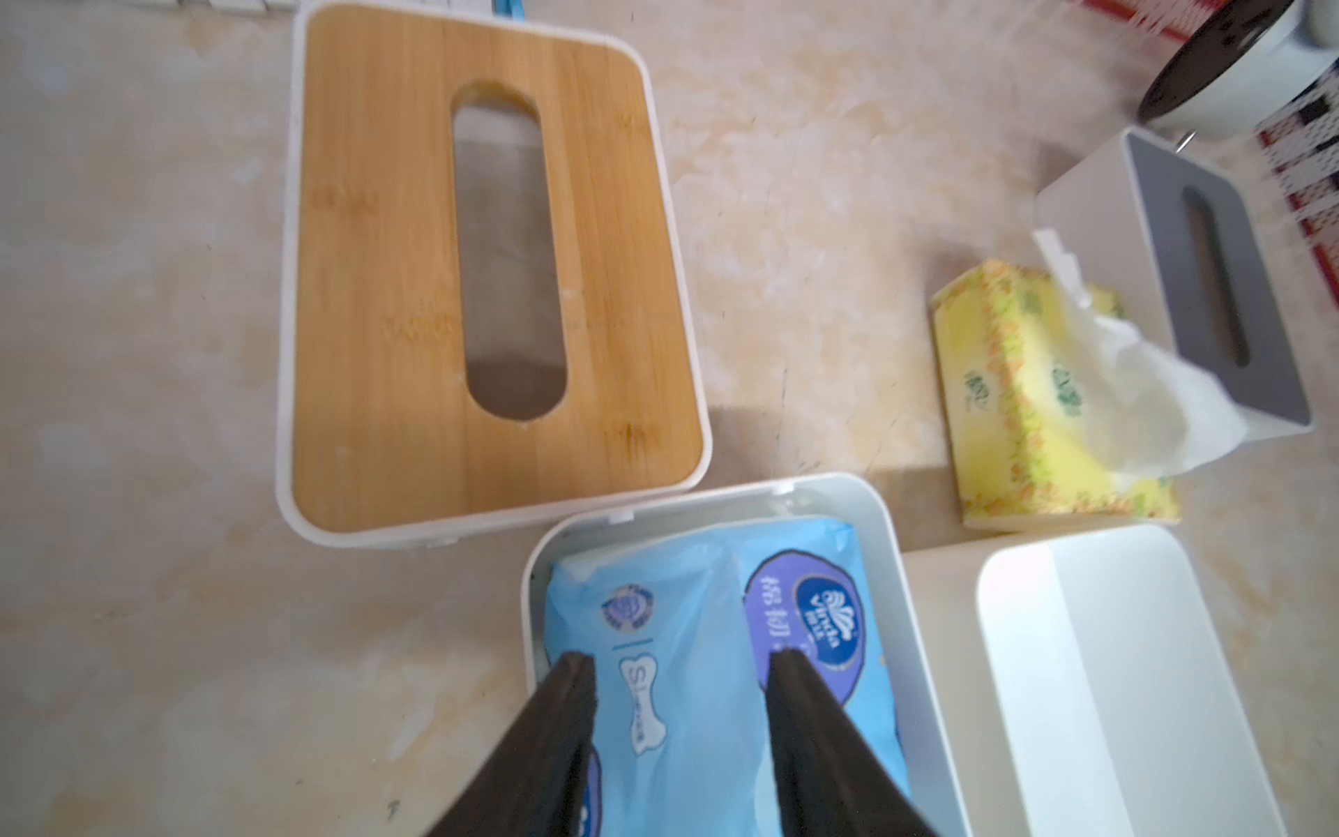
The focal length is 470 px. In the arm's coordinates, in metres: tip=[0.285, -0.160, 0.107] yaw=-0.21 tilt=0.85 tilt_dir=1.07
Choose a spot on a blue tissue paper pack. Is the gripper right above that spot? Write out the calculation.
Blue tissue paper pack: at (688, 602)
Going straight down, the gripper lands at: (634, 656)
Error right in the image ~ 0.016 m
Error up in the image ~ 0.013 m
Image right, in the arm's axes = (cos(yaw), sin(yaw)) = (cos(-0.21), sin(-0.21)) = (0.978, -0.208)
Image up, in the arm's axes = (-sin(yaw), cos(yaw)) = (0.208, 0.978)
Move = error right * image right + error up * image up = 0.016 * (0.978, -0.208) + 0.013 * (0.208, 0.978) = (0.018, 0.009) m
New position = tip + move = (0.285, -0.160) + (0.018, 0.009) = (0.303, -0.151) m
Length of the move = sqrt(0.018**2 + 0.009**2) = 0.02012 m
Lined up (within 0.02 m)? 0.02012 >= 0.02, so no
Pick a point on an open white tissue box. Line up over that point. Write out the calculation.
Open white tissue box: at (724, 499)
Going straight down, the gripper lands at: (634, 656)
Error right in the image ~ 0.028 m
Error up in the image ~ 0.042 m
Image right, in the arm's axes = (cos(yaw), sin(yaw)) = (cos(-0.21), sin(-0.21)) = (0.978, -0.208)
Image up, in the arm's axes = (-sin(yaw), cos(yaw)) = (0.208, 0.978)
Move = error right * image right + error up * image up = 0.028 * (0.978, -0.208) + 0.042 * (0.208, 0.978) = (0.036, 0.035) m
New position = tip + move = (0.285, -0.160) + (0.036, 0.035) = (0.321, -0.125) m
Length of the move = sqrt(0.036**2 + 0.035**2) = 0.050 m
Lined up already (within 0.02 m)? 0.050 >= 0.02, so no
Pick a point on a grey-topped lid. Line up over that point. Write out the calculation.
Grey-topped lid: at (1219, 289)
Going straight down, the gripper lands at: (634, 656)
Error right in the image ~ 0.358 m
Error up in the image ~ 0.176 m
Image right, in the arm's axes = (cos(yaw), sin(yaw)) = (cos(-0.21), sin(-0.21)) = (0.978, -0.208)
Image up, in the arm's axes = (-sin(yaw), cos(yaw)) = (0.208, 0.978)
Move = error right * image right + error up * image up = 0.358 * (0.978, -0.208) + 0.176 * (0.208, 0.978) = (0.387, 0.098) m
New position = tip + move = (0.285, -0.160) + (0.387, 0.098) = (0.672, -0.062) m
Length of the move = sqrt(0.387**2 + 0.098**2) = 0.399 m
Lined up already (within 0.02 m)? 0.399 >= 0.02, so no
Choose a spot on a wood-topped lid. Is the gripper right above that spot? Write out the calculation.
Wood-topped lid: at (407, 289)
Going straight down, the gripper lands at: (634, 656)
Error right in the image ~ -0.073 m
Error up in the image ~ 0.097 m
Image right, in the arm's axes = (cos(yaw), sin(yaw)) = (cos(-0.21), sin(-0.21)) = (0.978, -0.208)
Image up, in the arm's axes = (-sin(yaw), cos(yaw)) = (0.208, 0.978)
Move = error right * image right + error up * image up = -0.073 * (0.978, -0.208) + 0.097 * (0.208, 0.978) = (-0.051, 0.110) m
New position = tip + move = (0.285, -0.160) + (-0.051, 0.110) = (0.234, -0.050) m
Length of the move = sqrt((-0.051)**2 + 0.110**2) = 0.121 m
Lined up (within 0.02 m)? 0.121 >= 0.02, so no
